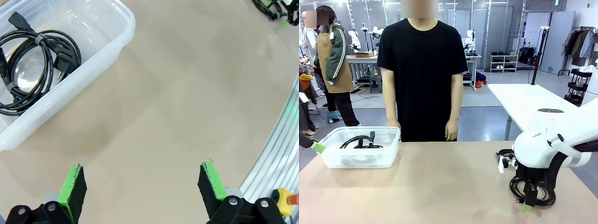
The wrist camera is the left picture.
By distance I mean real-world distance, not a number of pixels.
distance the spot at pixel (286, 215) and the spot at pixel (201, 75)
Answer: roughly 53.7 centimeters
Tell me the distance between the camera and the spot at pixel (177, 180).
Answer: It's roughly 37.3 centimeters from the lens.
What depth would a depth sensor at the camera report for the spot at pixel (228, 176)?
Answer: Approximately 39.8 centimeters.
What's the distance from my viewpoint to the spot at pixel (88, 199)?
Answer: Depth: 32.9 centimeters.
Measure the straight-line distance from the spot at pixel (132, 18) to the spot at pixel (177, 180).
Answer: They're about 29.6 centimeters apart.
Which one is deeper in the image, the spot at pixel (286, 215) or the spot at pixel (193, 115)?
Answer: That's the spot at pixel (286, 215).
the depth at the spot at pixel (201, 75)?
Answer: 44.5 centimeters from the camera.
